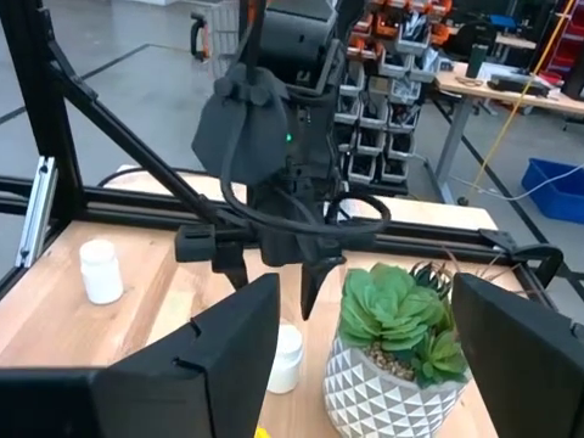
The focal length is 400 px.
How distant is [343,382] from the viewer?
13.81 inches

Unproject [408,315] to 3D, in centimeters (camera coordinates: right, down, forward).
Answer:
(10.0, 8.3, 32.8)

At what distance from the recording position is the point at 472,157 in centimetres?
316.6

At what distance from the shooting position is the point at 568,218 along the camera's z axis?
2.481 m

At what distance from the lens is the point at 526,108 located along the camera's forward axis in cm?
437.1

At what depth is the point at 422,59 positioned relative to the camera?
1972 mm

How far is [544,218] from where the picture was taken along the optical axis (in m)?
2.488

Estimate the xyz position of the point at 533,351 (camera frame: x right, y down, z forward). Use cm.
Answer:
(4.3, 2.4, 6.6)

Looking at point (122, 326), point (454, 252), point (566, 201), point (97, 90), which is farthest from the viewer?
point (97, 90)

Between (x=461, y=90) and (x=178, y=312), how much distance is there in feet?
6.479

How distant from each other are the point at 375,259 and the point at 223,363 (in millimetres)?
583

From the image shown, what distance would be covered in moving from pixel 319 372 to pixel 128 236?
14.08 inches

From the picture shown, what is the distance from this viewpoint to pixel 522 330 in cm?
6.9

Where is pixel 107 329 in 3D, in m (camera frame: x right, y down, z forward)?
(-0.213, 0.129, 0.476)

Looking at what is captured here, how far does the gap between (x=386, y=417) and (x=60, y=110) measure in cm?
53.6

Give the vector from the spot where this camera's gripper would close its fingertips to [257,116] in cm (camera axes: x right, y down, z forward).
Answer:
(-4.3, -8.8, 15.8)

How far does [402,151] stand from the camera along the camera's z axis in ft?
7.403

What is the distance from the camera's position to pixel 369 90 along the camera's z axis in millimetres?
2113

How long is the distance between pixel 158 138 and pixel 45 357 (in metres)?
2.505

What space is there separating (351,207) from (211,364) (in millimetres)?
681

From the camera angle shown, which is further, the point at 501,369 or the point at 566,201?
the point at 566,201

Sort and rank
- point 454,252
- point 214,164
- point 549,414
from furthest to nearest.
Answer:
1. point 454,252
2. point 214,164
3. point 549,414

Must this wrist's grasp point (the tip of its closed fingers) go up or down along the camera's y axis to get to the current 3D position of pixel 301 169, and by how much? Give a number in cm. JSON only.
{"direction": "up", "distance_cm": 6.1}

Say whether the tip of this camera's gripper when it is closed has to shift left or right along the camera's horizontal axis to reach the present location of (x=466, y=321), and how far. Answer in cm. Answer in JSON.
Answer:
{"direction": "right", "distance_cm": 2.2}

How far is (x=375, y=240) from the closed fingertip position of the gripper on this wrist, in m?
0.550

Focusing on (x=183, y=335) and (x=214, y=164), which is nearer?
(x=183, y=335)

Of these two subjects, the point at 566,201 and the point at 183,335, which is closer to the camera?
the point at 183,335
